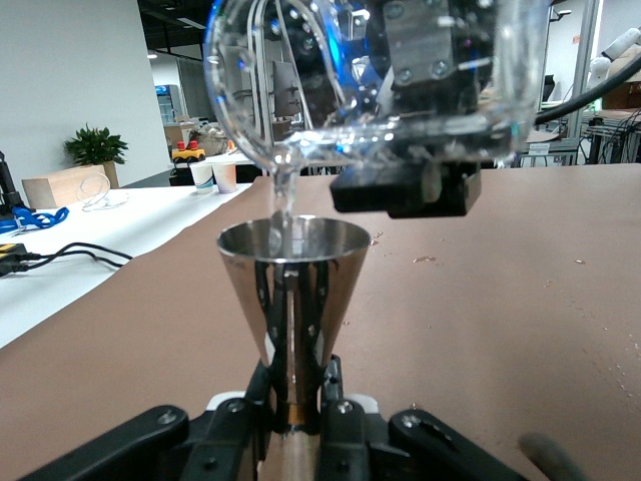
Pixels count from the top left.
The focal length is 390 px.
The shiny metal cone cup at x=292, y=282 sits 9.8 centimetres from the camera.
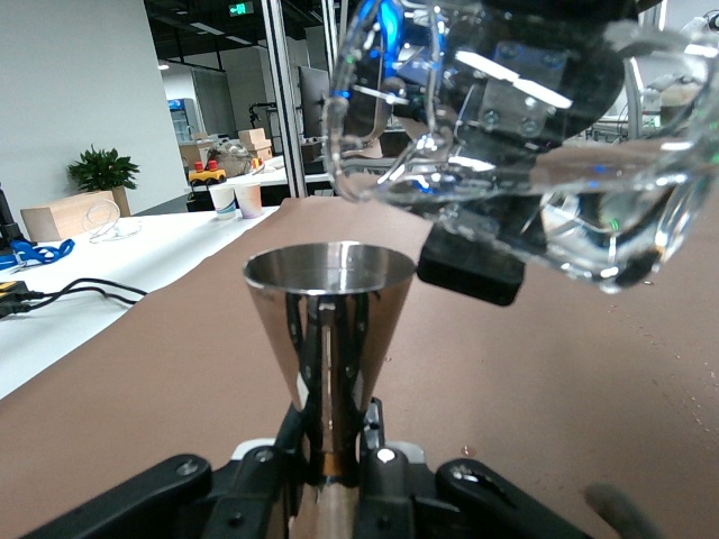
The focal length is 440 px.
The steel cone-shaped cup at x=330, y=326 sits 9.7 centimetres from the camera.
